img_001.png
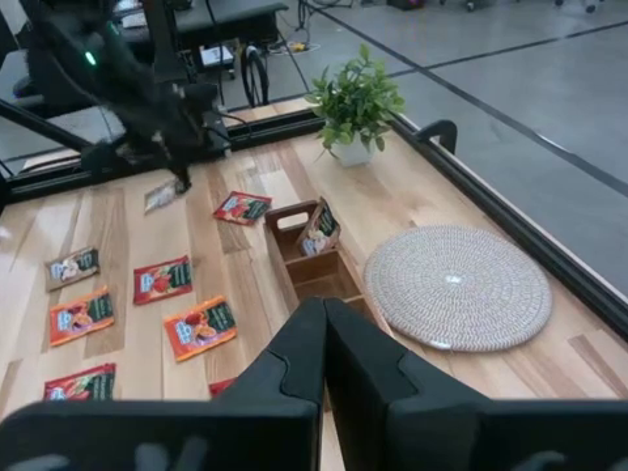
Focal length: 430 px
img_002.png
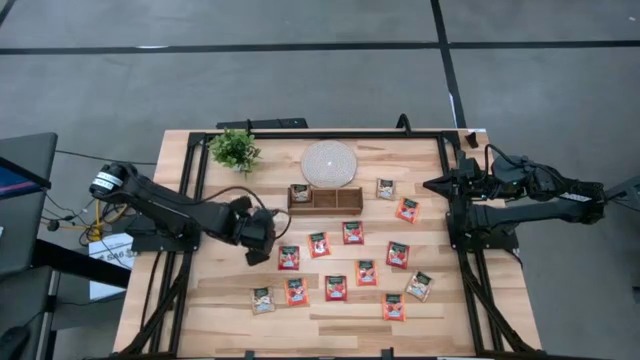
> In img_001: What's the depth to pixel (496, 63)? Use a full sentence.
The distance between the lens and pixel (496, 63) is 332.6 centimeters.
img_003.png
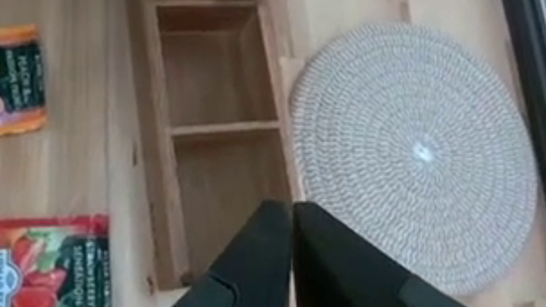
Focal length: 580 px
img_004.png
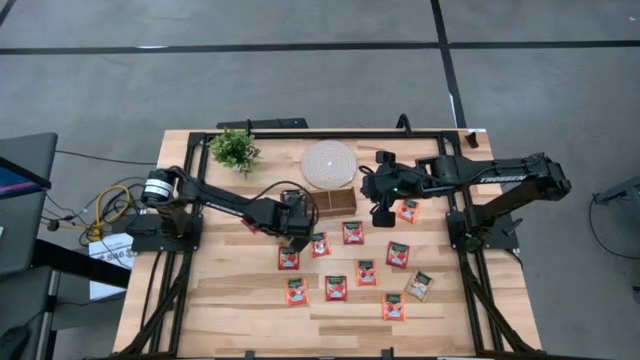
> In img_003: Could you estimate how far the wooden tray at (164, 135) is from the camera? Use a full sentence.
The camera is separated from the wooden tray at (164, 135) by 30.9 centimeters.
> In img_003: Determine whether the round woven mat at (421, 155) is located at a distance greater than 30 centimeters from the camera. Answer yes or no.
yes
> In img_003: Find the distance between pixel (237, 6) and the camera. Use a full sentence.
Pixel (237, 6) lies at roughly 34.4 centimeters from the camera.
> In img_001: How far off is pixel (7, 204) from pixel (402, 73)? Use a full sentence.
As the crow flies, pixel (402, 73) to pixel (7, 204) is 313.1 centimeters.
